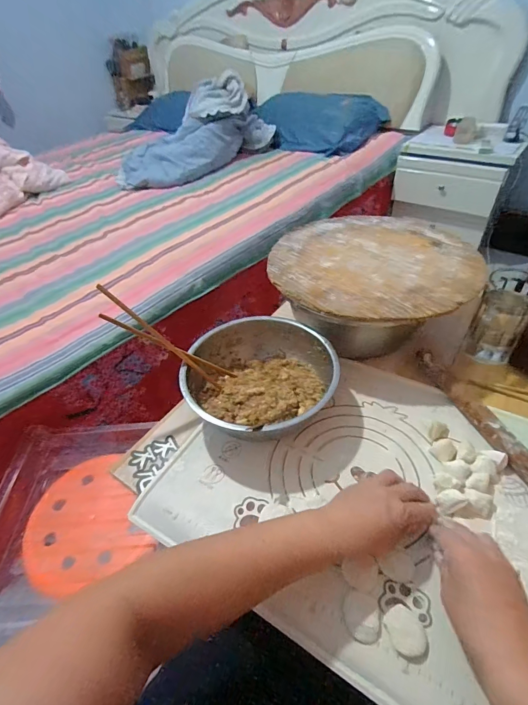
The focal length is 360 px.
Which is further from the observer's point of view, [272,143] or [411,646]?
[272,143]

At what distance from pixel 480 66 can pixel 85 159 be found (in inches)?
72.48

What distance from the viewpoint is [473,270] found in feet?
1.944

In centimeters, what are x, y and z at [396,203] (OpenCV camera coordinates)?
(64.2, -72.4, 177.7)

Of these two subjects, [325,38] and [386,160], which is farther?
[325,38]

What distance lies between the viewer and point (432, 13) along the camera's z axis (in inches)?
65.46

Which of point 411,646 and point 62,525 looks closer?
point 411,646

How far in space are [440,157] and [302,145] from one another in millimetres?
605

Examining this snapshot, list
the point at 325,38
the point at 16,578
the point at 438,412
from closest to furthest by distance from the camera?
the point at 438,412 < the point at 16,578 < the point at 325,38

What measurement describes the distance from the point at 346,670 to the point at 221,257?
3.034 feet

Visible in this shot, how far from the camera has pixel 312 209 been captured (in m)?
1.281

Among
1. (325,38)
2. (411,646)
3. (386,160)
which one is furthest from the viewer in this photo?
(325,38)

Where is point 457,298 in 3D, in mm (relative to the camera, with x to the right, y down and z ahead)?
(291, -80, 548)

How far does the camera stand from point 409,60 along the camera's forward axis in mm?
1779

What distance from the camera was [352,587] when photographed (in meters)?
0.381

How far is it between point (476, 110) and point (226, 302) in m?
1.593

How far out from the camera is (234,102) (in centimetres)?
151.9

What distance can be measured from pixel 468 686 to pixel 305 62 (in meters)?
2.607

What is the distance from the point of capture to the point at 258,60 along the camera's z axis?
2183 millimetres

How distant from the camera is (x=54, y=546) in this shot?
2.183ft

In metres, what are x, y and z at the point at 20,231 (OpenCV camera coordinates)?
(-0.806, -0.397, 1.183)

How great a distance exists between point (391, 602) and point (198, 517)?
236 millimetres

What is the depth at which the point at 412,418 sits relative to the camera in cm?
54.3
